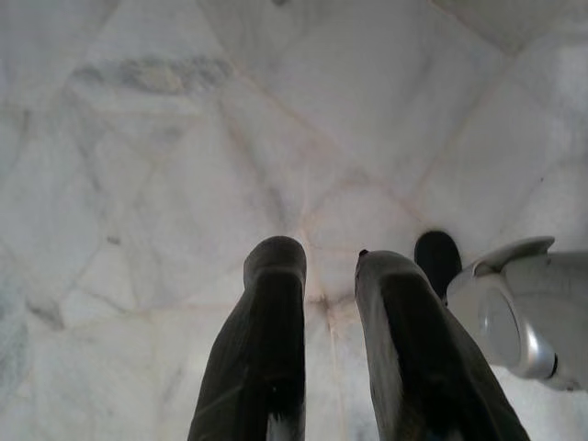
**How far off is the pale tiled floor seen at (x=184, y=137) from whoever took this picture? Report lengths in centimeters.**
76.4 cm.

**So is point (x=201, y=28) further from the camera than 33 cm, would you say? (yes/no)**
Yes.

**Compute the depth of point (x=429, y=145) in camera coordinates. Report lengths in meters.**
0.644 m.

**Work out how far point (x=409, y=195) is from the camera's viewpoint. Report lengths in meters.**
0.649 m.

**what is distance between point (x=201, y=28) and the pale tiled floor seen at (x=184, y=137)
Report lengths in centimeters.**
22.8 cm.

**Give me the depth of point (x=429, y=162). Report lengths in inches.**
25.3 in.

